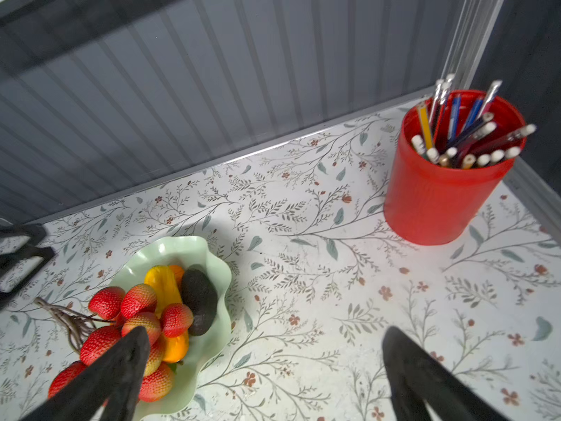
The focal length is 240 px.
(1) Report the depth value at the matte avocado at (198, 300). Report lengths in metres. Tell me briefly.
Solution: Estimated at 0.334 m.
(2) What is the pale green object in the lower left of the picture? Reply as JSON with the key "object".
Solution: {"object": "bowl"}
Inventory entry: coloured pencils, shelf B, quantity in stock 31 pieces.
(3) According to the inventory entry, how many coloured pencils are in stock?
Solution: There are 31 pieces in stock.
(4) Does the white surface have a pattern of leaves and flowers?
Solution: Yes, the white surface is patterned with leaves and flowers.
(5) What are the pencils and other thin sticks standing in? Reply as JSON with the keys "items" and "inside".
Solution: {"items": "pencils and other thin sticks", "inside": "red cup"}
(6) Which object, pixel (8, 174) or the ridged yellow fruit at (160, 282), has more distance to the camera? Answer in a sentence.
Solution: Pixel (8, 174) lies farther out.
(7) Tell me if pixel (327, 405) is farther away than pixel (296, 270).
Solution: no
